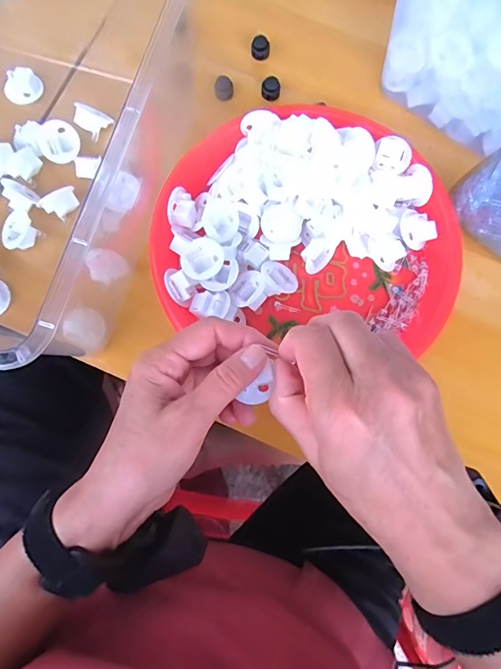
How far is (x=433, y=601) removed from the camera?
198 mm

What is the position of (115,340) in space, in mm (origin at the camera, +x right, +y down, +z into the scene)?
(-109, 5, 349)

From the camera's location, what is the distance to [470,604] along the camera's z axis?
7.53 inches

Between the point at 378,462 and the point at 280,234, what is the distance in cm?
21.1

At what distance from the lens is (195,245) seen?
33.5cm

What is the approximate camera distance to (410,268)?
14.24 inches

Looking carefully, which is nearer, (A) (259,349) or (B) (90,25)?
(A) (259,349)

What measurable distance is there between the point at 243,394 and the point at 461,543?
0.443 feet

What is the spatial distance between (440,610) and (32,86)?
0.49 meters

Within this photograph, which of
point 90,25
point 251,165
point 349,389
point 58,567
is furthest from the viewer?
point 90,25

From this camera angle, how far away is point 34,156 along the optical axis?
36.4 cm

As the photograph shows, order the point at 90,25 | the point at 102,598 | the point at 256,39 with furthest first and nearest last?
1. the point at 90,25
2. the point at 256,39
3. the point at 102,598

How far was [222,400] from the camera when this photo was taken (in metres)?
0.24

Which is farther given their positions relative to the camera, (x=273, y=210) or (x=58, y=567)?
(x=273, y=210)

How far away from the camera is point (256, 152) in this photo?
13.79 inches

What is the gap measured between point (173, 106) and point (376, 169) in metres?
0.18

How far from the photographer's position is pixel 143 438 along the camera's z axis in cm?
22.7

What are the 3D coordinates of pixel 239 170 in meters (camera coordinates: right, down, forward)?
(-0.009, -0.128, 0.339)

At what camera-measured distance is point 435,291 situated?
0.34m

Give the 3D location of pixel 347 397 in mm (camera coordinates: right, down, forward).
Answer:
(42, 27, 188)

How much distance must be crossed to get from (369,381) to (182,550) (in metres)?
0.17

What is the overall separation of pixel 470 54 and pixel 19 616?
462mm

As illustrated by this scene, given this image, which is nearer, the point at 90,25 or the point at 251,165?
the point at 251,165
